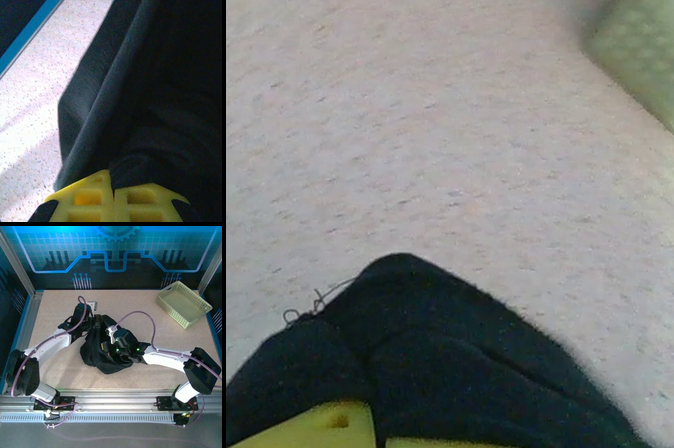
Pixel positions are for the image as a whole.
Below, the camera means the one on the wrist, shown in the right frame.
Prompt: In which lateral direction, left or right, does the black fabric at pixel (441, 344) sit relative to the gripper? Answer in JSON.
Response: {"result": "right"}

